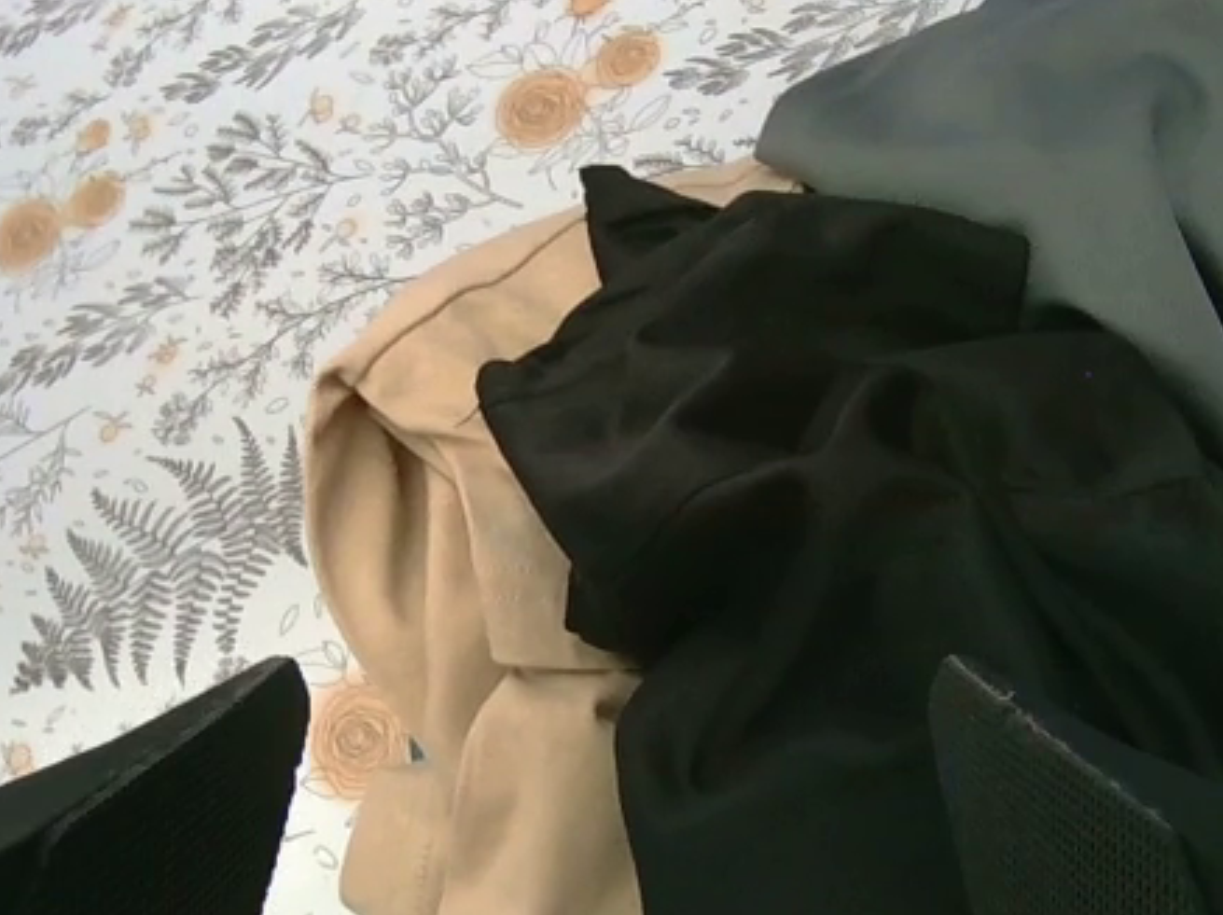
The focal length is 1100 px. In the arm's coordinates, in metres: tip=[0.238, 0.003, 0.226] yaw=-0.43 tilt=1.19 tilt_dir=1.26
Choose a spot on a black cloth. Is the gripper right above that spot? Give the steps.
Black cloth: at (807, 460)
Going straight down, the gripper lands at: (710, 738)
Gap right in the picture ≈ 0.022 m
Gap up in the picture ≈ 0.048 m
Picture right, in the arm's axes = (cos(yaw), sin(yaw)) = (cos(-0.43), sin(-0.43)) = (0.909, -0.417)
Picture up, in the arm's axes = (-sin(yaw), cos(yaw)) = (0.417, 0.909)
Move = gap right × picture right + gap up × picture up = 0.022 × (0.909, -0.417) + 0.048 × (0.417, 0.909) = (0.040, 0.034) m
Goal = tip + move = (0.238, 0.003) + (0.040, 0.034) = (0.278, 0.037) m
Distance to move = √(0.040² + 0.034²) = 0.052 m
Lined up (within 0.02 m)? 0.052 ≥ 0.02, so no
